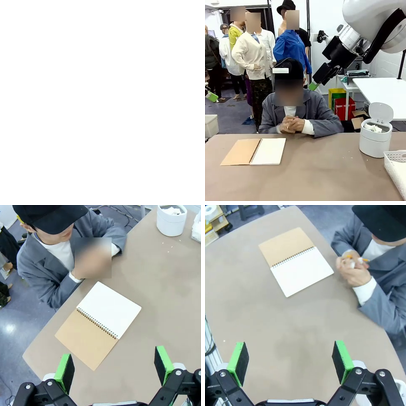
closer to camera: the point at (x=331, y=235) or the point at (x=283, y=259)? point at (x=283, y=259)
Does the gap between the lens and the point at (x=296, y=389) exceed 10 inches? yes
What's the camera's distance to the point at (x=312, y=305) (inches)? Number only. 21.4
quick check: the point at (x=256, y=377) or the point at (x=264, y=263) closer to cam? point at (x=256, y=377)
how far between the point at (x=264, y=263) and the point at (x=283, y=259)
(Unit: inches) Number only. 3.1
The point at (x=274, y=305): less than 10 inches from camera? no
